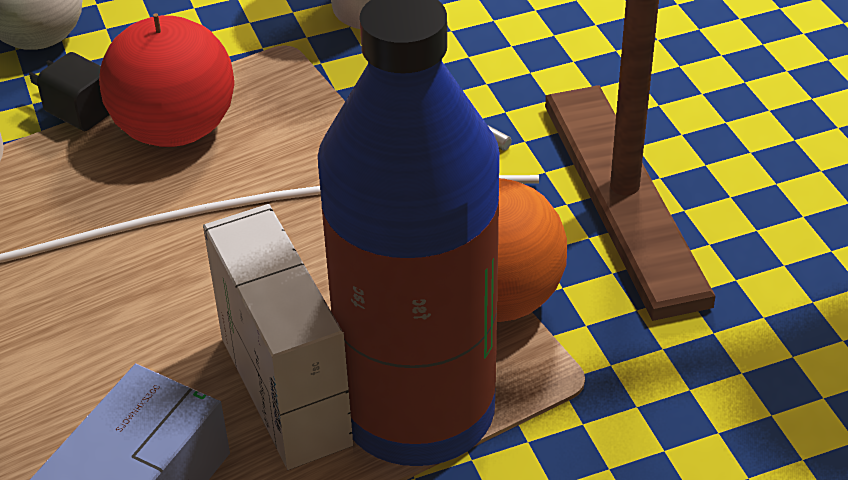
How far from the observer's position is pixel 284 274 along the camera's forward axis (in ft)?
2.052

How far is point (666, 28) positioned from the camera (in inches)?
34.04

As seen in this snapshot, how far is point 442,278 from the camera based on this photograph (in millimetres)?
570

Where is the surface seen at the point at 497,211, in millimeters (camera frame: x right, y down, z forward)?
(28, -11, 579)

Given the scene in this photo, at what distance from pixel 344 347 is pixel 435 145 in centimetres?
10.9

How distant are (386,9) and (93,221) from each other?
11.12 inches

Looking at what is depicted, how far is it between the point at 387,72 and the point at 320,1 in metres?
0.375

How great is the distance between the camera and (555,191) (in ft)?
2.525

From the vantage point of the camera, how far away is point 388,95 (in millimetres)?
533

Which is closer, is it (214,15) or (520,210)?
(520,210)

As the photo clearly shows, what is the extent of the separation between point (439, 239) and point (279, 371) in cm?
9.3

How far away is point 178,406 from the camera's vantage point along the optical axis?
62.5 centimetres

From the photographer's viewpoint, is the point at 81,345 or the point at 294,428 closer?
the point at 294,428

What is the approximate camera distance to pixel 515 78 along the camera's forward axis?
0.835m

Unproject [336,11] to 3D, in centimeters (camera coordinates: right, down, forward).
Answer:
(-5.0, -13.0, 87.4)

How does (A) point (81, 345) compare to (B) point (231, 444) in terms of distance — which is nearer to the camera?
(B) point (231, 444)

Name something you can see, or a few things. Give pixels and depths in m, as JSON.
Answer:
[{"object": "box", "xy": [280, 335], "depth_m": 0.601}]

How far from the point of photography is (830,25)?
2.833 ft
